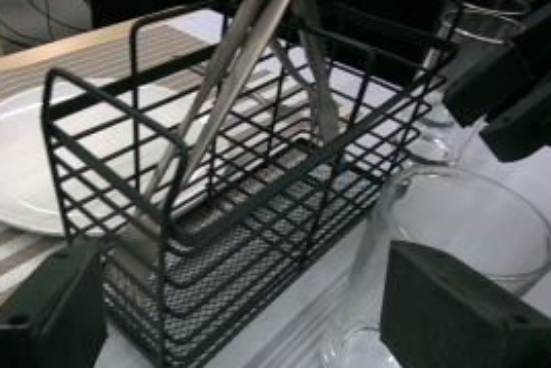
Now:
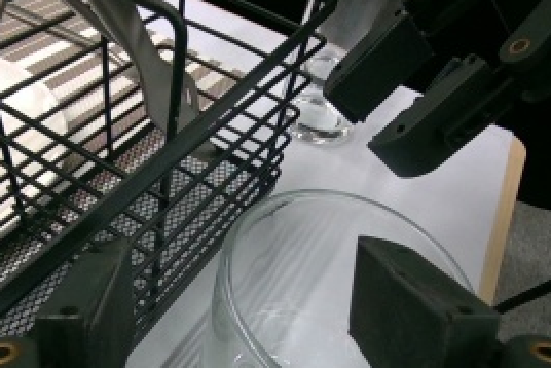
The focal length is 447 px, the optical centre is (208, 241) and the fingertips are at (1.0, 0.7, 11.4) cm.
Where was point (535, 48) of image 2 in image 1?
out of view
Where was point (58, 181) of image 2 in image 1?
[234, 172]
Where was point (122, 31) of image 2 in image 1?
[315, 62]
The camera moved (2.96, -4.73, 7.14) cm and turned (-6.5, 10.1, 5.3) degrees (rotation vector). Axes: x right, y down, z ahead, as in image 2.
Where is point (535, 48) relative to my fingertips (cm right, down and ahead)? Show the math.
Same point in image 1: out of view, so can't triangulate
Depth by eye ≈ 11.7 cm
Right of the camera = (x - centre x) × depth / focal length = (535 - 208) × 11.7 / 447 = 8.6 cm
Down from the camera = (y - centre y) × depth / focal length = (48 - 241) × 11.7 / 447 = -5.1 cm
From the fingertips = (right, down, depth) - fingertips = (8.6, -5.1, 11.7) - (1.0, 0.7, 11.4) = (7.6, -5.8, 0.3) cm
Between the fingers? no
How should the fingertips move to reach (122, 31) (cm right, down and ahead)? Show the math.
Same point in image 1: (315, 62)
Lens distortion: small
Corrected for the turn = (315, 62) rotated by (6.5, -10.1, -5.3) degrees = (218, -1)
Shift in x = 218 - 122 = 96 px
Pixels from centre = 218 - 208 = 10 px
Depth = (focal length × move right - pixels from centre × move ahead) / shift = (447 × 2.96 - 10 × 7.14) / 96 = (1323.12 - 71.4) / 96 = 1251.72 / 96 = 13.0 cm
Right of the camera = (x - centre x) × depth / focal length = (122 - 208) × 13.0 / 447 = -2.5 cm
Down from the camera = (y - centre y) × depth / focal length = (31 - 241) × 13.0 / 447 = -6.1 cm
From the fingertips = (right, down, depth) - fingertips = (-2.5, -6.1, 13.0) - (1.0, 0.7, 11.4) = (-3.5, -6.8, 1.6) cm
Between the fingers? no
